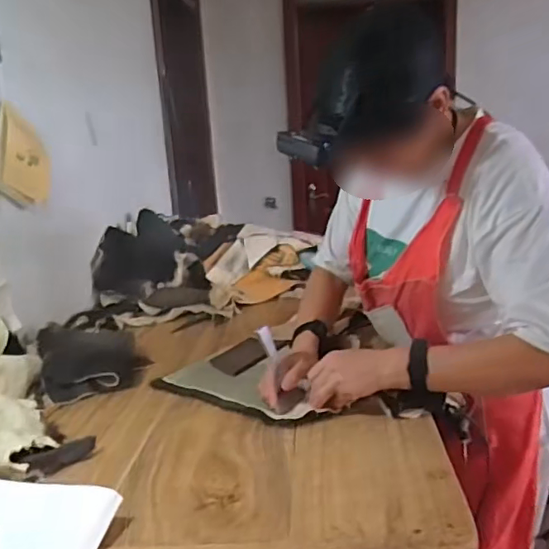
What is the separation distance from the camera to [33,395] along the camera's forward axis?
38.40 inches

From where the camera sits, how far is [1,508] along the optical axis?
62.5 centimetres

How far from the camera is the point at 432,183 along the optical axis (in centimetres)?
89.3

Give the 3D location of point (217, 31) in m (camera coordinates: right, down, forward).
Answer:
(-0.279, -1.178, 2.665)

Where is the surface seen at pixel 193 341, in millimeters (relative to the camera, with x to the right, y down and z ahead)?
(-178, 147, 1215)

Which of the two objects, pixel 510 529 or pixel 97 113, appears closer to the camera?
pixel 510 529

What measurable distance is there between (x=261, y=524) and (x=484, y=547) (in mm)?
548

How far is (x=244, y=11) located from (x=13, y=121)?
1890 mm

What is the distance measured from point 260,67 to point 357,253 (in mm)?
2041

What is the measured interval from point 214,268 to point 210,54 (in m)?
1.585

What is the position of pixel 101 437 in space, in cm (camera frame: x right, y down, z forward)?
(-26.1, 24.6, 82.7)

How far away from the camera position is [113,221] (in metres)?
1.573

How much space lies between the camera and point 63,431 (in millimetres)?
866

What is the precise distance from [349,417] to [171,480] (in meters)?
0.271

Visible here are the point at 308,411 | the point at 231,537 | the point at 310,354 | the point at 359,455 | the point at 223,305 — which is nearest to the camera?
the point at 231,537

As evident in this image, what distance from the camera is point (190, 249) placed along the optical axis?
1.640m

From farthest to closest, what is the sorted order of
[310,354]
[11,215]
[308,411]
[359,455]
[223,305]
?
1. [223,305]
2. [11,215]
3. [310,354]
4. [308,411]
5. [359,455]

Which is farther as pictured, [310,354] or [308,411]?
[310,354]

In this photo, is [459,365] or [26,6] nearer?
[459,365]

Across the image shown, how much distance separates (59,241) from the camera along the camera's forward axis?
1318mm

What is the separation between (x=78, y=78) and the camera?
1.372 m

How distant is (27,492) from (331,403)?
42.6cm

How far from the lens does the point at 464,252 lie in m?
0.828
